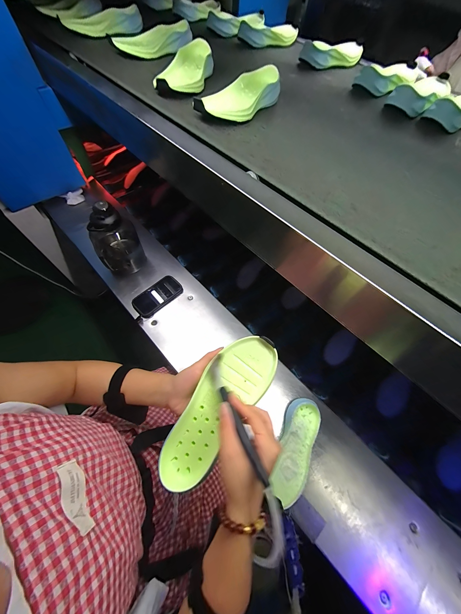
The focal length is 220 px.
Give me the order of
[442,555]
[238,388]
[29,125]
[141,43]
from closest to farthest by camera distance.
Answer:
[238,388] < [442,555] < [141,43] < [29,125]

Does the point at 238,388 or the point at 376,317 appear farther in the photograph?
the point at 376,317

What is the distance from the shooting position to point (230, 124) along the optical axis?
0.433 m

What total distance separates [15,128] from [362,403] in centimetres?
168.1

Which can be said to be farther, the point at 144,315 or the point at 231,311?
the point at 231,311

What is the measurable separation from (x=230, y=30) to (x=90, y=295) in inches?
54.82

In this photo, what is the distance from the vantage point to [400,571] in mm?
450

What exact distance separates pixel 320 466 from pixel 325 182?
613 mm

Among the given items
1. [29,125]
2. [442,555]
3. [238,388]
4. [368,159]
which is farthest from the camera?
[29,125]

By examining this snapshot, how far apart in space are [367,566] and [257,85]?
3.429ft

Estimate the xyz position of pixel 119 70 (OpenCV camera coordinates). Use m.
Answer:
(-0.322, -0.689, 0.635)

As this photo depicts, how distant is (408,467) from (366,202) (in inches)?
27.23

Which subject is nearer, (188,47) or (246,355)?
(246,355)

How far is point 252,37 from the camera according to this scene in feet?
2.273

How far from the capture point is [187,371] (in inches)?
13.75

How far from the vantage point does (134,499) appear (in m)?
0.302

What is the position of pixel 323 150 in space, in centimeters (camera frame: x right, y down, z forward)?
(17.6, -29.4, 41.1)

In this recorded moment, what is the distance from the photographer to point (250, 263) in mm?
826

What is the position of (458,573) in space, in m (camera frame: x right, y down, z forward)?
(0.474, 0.555, 0.454)

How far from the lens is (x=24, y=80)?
0.681 meters

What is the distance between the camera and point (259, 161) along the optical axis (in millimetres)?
381

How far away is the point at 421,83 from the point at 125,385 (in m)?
1.012

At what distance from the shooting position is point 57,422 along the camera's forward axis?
261mm
